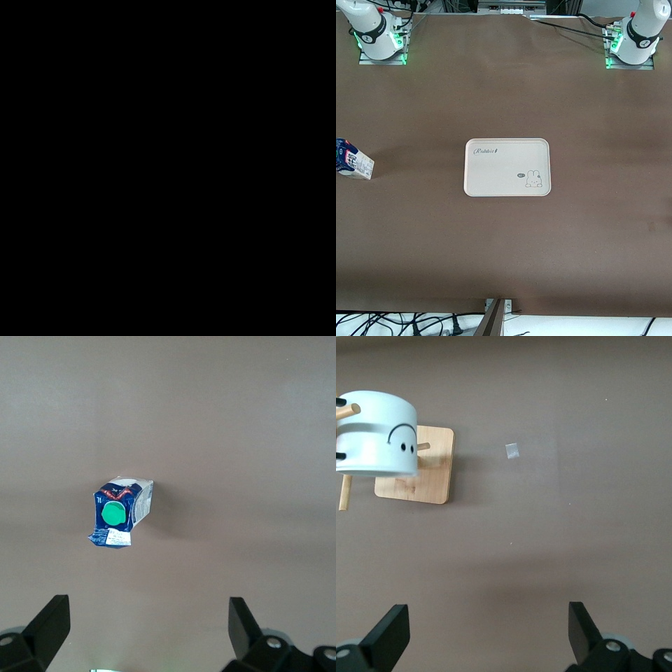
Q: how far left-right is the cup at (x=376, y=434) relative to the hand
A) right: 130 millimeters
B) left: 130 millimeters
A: B) left: 130 millimeters
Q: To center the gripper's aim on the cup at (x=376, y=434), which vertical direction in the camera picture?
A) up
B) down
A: A) up
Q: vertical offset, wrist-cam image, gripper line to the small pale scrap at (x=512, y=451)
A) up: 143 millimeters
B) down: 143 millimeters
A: A) up: 143 millimeters
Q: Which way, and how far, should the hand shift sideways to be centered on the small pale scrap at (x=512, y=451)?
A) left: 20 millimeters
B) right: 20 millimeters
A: B) right: 20 millimeters
